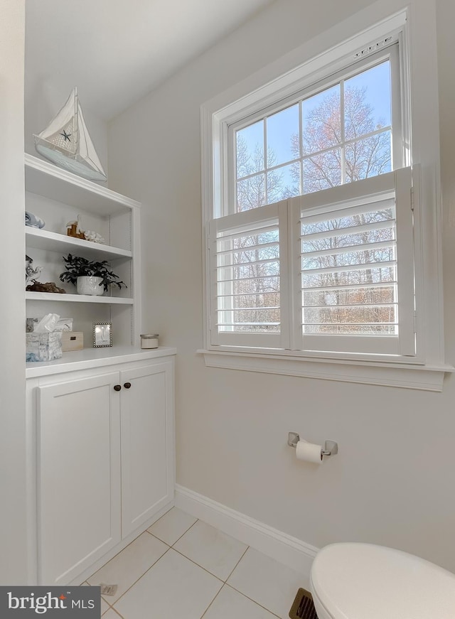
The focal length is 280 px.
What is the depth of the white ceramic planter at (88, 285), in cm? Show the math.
Opposite edges: (76, 286), (104, 286)
Physical size ~ 17.1 cm
Size in the image = 104 - 76 = 28 px
Depth = focal length * physical size / size in the image = 280 * 17.1 / 28 = 171.0 cm
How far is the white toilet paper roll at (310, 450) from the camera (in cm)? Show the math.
Opposite edges: (295, 451), (322, 451)
Physical size ~ 10.9 cm
Size in the image = 322 - 295 = 27 px
Depth = focal length * physical size / size in the image = 280 * 10.9 / 27 = 113.0 cm
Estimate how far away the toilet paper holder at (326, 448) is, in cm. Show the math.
Opposite edges: (287, 439), (338, 450)
Physical size ~ 21.7 cm
Size in the image = sqrt((338 - 287)**2 + (450 - 439)**2) = 52 px
Depth = focal length * physical size / size in the image = 280 * 21.7 / 52 = 116.8 cm
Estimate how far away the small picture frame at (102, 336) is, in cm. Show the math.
Opposite edges: (102, 322), (102, 347)
Physical size ~ 16.2 cm
Size in the image = 347 - 322 = 25 px
Depth = focal length * physical size / size in the image = 280 * 16.2 / 25 = 181.4 cm
